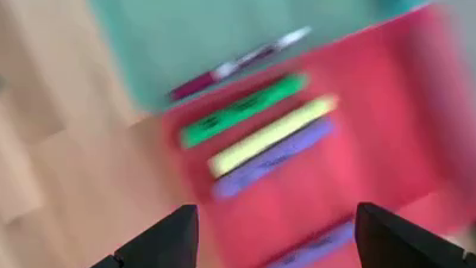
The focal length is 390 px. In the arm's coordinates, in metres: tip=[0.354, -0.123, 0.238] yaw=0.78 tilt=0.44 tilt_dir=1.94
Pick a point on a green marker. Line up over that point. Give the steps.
Green marker: at (210, 126)
Where the gripper would land: (206, 186)
Gap right in the picture ≈ 0.002 m
Gap up in the picture ≈ 0.052 m
Picture right, in the arm's axes = (cos(yaw), sin(yaw)) = (cos(0.78), sin(0.78)) = (0.711, 0.703)
Picture up, in the arm's axes = (-sin(yaw), cos(yaw)) = (-0.703, 0.711)
Move = gap right * picture right + gap up * picture up = 0.002 * (0.711, 0.703) + 0.052 * (-0.703, 0.711) = (-0.035, 0.038) m
New position = tip + move = (0.354, -0.123) + (-0.035, 0.038) = (0.319, -0.085) m
Distance to move = sqrt((-0.035)^2 + 0.038^2) = 0.052 m
Lined up before the move (within 0.02 m)? 0.052 >= 0.02, so no
